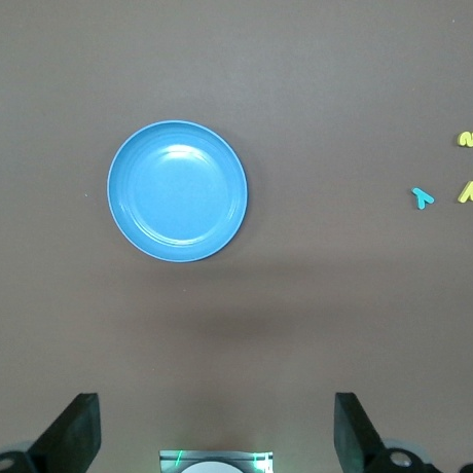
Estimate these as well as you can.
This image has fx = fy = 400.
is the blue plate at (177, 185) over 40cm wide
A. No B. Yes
A
